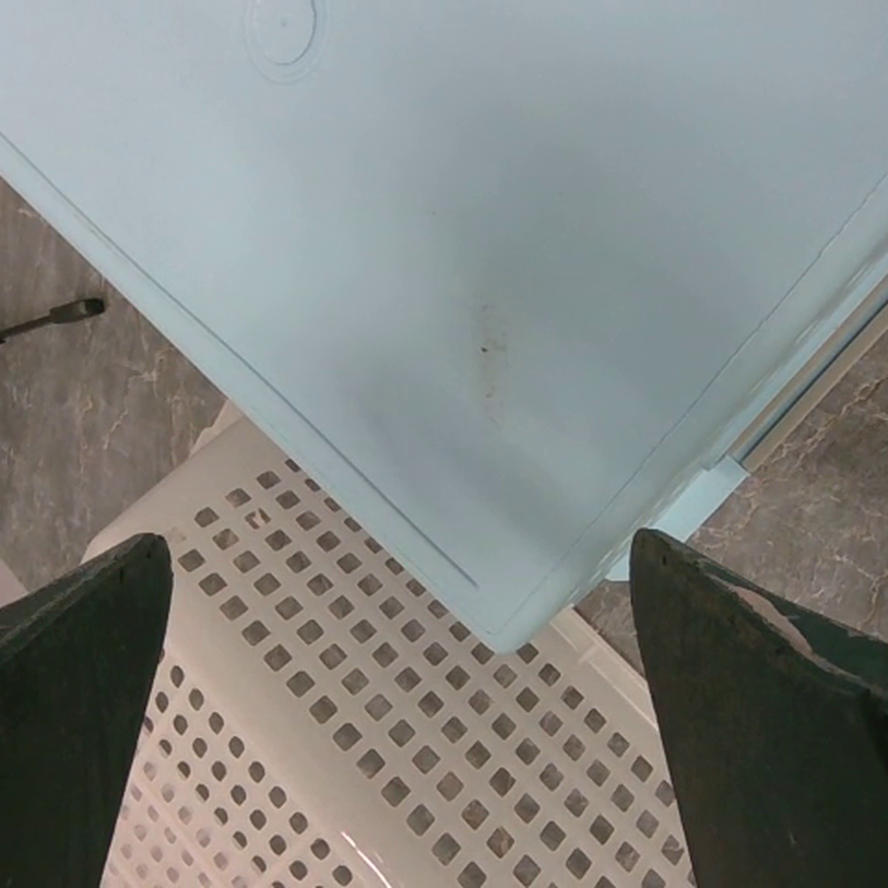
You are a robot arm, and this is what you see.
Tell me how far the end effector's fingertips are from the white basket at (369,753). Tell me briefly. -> The distance from the fingertips to the white basket at (369,753) is 11.3 centimetres.
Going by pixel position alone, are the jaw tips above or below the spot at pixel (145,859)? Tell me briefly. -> The jaw tips appear above the spot at pixel (145,859) in the image.
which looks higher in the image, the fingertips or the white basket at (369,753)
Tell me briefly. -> In the image, the fingertips appear higher than the white basket at (369,753).
